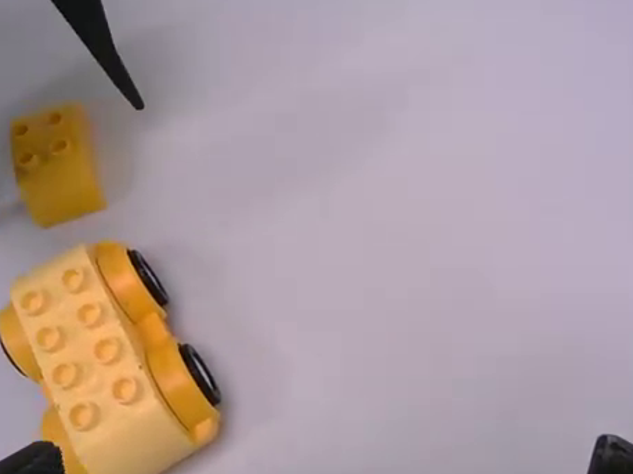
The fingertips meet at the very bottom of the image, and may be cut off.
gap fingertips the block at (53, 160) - 21 cm
